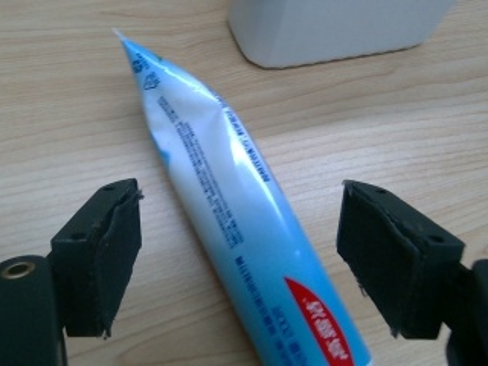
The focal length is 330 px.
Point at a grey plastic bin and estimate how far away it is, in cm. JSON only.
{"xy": [334, 26], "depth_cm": 19.6}
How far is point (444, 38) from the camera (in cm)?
25.0
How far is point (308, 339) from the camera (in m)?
0.114
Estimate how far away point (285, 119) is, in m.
0.205
